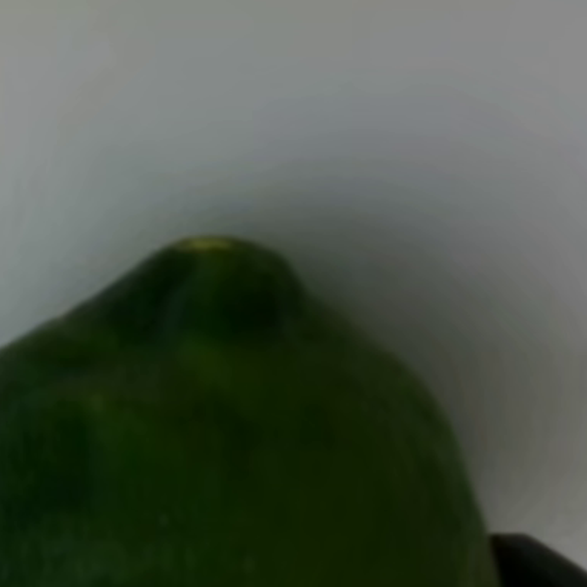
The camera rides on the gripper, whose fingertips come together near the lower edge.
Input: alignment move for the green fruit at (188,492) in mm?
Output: The offset is 1 mm to the left and 28 mm up.
